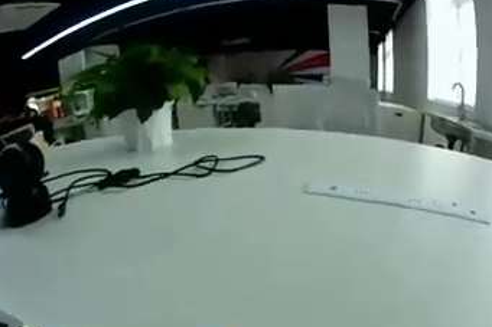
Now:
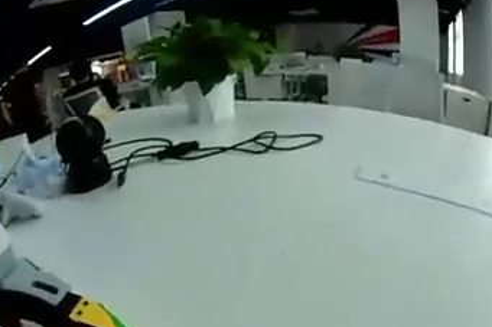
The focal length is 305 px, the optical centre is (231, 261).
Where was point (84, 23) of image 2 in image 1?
[23, 57]
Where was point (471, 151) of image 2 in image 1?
[413, 159]
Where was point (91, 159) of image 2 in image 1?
[31, 190]
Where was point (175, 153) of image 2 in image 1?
[116, 181]
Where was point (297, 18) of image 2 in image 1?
[229, 47]
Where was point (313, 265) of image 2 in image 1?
[281, 280]
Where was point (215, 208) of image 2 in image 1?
[165, 232]
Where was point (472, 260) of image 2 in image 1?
[438, 256]
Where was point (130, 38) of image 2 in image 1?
[67, 72]
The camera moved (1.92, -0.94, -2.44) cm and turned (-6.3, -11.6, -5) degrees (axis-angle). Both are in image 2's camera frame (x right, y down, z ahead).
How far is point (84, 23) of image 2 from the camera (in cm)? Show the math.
In image 1: (23, 57)
Lens distortion: too large to triangulate
Depth ≈ 415.9 cm
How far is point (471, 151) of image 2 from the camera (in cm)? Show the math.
In image 1: (413, 159)
Lens distortion: too large to triangulate
Depth ≈ 50.4 cm
